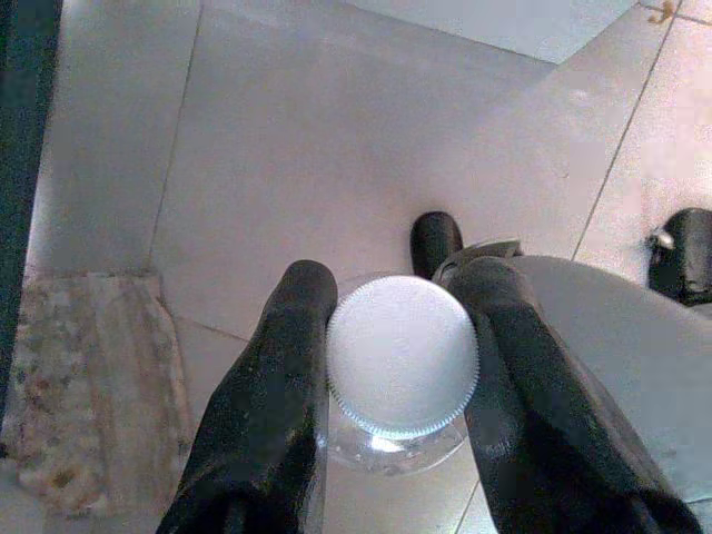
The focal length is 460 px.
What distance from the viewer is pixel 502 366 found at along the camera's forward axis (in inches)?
2.73

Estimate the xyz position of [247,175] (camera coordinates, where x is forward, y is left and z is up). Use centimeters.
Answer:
(62.8, 15.6, 12.6)

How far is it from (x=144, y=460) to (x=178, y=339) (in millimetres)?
214

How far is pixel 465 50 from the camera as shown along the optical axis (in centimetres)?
57.9

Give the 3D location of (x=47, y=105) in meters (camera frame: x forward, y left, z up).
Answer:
(0.634, 0.440, 0.226)

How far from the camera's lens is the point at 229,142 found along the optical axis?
2.049 feet

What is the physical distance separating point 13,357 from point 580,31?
35.63 inches

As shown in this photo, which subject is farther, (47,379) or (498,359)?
(47,379)

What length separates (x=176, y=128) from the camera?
63.0 cm

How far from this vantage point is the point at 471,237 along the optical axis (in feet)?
2.000

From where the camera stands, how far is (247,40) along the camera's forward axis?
0.604 m

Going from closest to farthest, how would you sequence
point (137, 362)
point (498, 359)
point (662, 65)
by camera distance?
point (498, 359)
point (662, 65)
point (137, 362)

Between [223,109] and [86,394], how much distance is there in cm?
49.1

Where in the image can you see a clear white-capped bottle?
(401,356)

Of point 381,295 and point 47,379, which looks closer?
point 381,295

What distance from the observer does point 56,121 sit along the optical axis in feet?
2.104

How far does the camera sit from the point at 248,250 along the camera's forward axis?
2.106 ft

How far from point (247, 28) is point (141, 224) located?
309 mm
